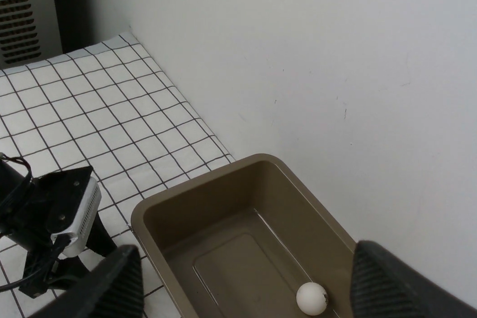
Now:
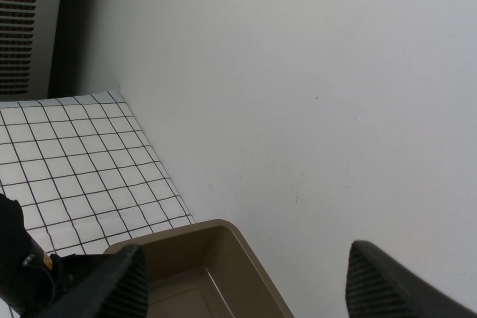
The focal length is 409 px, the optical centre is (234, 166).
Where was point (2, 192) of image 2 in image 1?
[24, 162]
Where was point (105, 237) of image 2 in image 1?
[139, 192]
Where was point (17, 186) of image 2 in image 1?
[38, 154]
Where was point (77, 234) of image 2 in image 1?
[110, 194]
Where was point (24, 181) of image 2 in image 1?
[44, 147]
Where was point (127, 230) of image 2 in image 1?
[162, 181]
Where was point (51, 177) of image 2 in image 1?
[73, 138]
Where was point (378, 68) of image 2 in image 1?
out of view
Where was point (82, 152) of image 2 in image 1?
[101, 106]
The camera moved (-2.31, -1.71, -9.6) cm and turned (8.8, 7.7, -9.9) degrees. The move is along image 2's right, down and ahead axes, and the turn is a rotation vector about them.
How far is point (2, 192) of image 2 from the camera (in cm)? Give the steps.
Same point in image 1: (24, 162)
Lens distortion: small
Corrected for the turn = (24, 162) rotated by (-8.8, -7.7, 9.9) degrees = (-53, 183)
Shift in x = -53 - 2 = -55 px
Pixels from centre = -53 - 234 = -287 px
Depth = (focal length * move right - pixels from centre * move ahead) / shift = (409 * (-2.31) - (-287) * (-9.6)) / (-55) = (-944.79 - 2755.2) / (-55) = -3699.99 / (-55) = 67.3 cm
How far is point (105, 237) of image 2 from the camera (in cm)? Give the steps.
Same point in image 1: (139, 192)
Lens distortion: small
Corrected for the turn = (139, 192) rotated by (-8.8, -7.7, 9.9) degrees = (68, 236)
Shift in x = 68 - 105 = -37 px
Pixels from centre = 68 - 234 = -166 px
Depth = (focal length * move right - pixels from centre * move ahead) / shift = (409 * (-2.31) - (-166) * (-9.6)) / (-37) = (-944.79 - 1593.6) / (-37) = -2538.39 / (-37) = 68.6 cm
